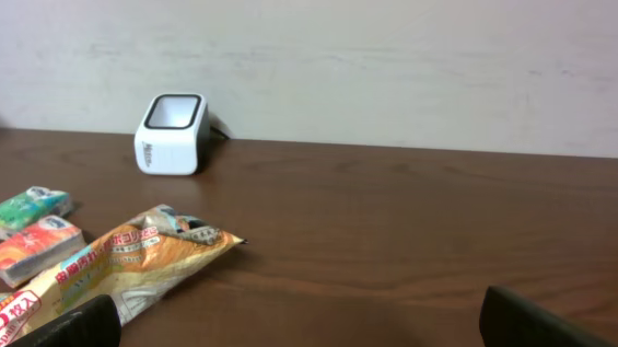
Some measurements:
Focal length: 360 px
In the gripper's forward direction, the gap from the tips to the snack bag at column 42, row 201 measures twenty-eight centimetres.
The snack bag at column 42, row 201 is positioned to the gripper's left.
